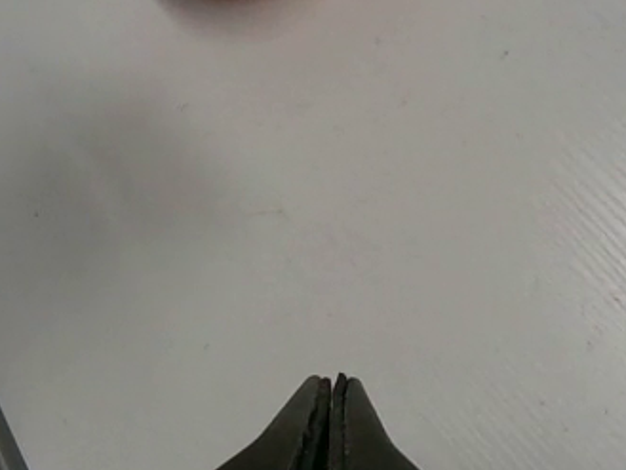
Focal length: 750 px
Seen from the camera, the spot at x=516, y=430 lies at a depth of 0.299 m.
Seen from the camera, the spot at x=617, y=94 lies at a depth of 0.323 m.
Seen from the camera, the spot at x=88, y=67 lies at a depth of 0.501 m.
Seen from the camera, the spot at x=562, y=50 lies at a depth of 0.342 m.
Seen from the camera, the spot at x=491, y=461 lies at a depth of 0.300 m.
